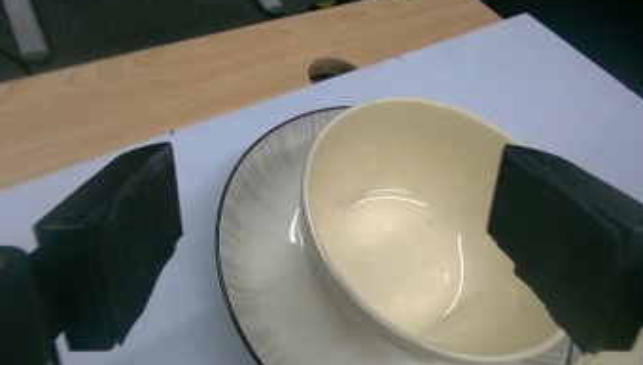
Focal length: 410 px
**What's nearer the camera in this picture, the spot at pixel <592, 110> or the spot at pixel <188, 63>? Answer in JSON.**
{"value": "spot at pixel <188, 63>"}

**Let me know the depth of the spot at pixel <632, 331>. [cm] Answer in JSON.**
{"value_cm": 7.3}

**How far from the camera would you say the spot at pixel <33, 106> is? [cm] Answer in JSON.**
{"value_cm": 26.1}

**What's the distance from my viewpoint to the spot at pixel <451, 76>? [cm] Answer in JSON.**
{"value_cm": 34.9}

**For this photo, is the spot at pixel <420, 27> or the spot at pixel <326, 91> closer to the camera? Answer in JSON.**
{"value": "spot at pixel <326, 91>"}

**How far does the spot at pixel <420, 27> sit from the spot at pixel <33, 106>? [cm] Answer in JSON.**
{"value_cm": 34.5}

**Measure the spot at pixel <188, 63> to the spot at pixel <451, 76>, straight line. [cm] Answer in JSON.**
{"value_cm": 21.5}

